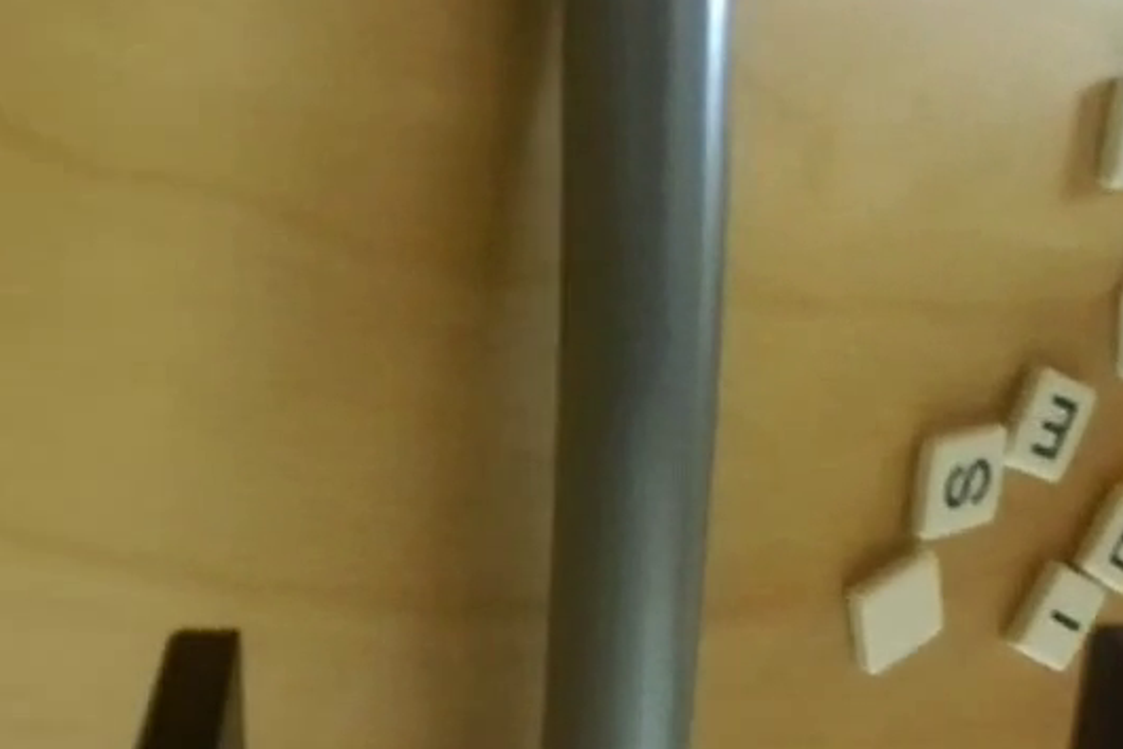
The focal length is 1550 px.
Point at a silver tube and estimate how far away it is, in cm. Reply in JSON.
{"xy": [608, 593], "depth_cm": 20.9}
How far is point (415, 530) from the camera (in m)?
0.224
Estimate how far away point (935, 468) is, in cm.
27.1
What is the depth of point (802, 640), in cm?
27.4
